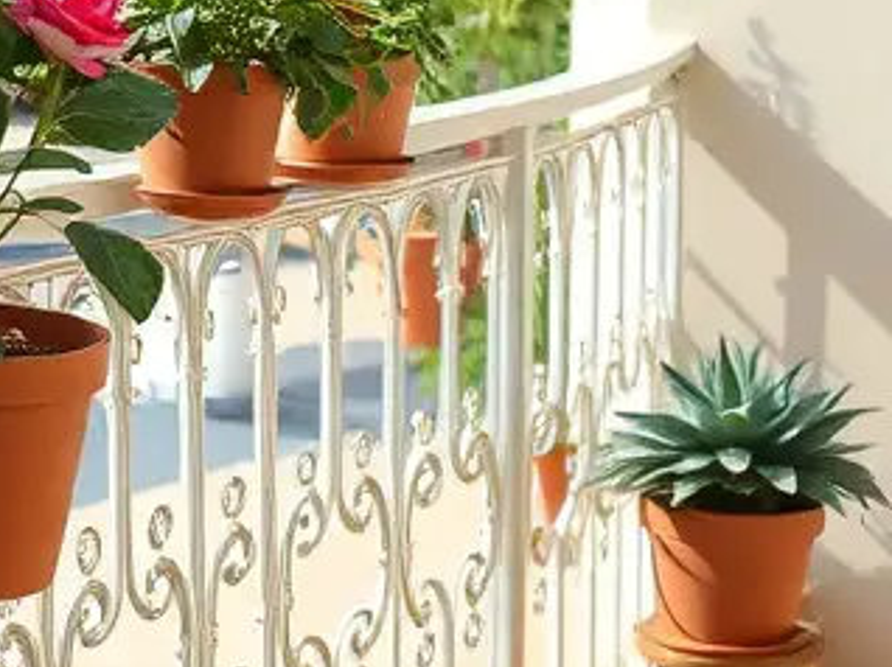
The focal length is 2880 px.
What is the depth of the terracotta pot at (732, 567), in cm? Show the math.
Opposite edges: (640, 515), (825, 516)
True size ≈ 19.9 cm
Size in pixels = √((825 - 640)² + (516 - 515)²) = 185 px
Depth = focal length × true size / size in pixels = 2880 × 19.9 / 185 = 309.8 cm
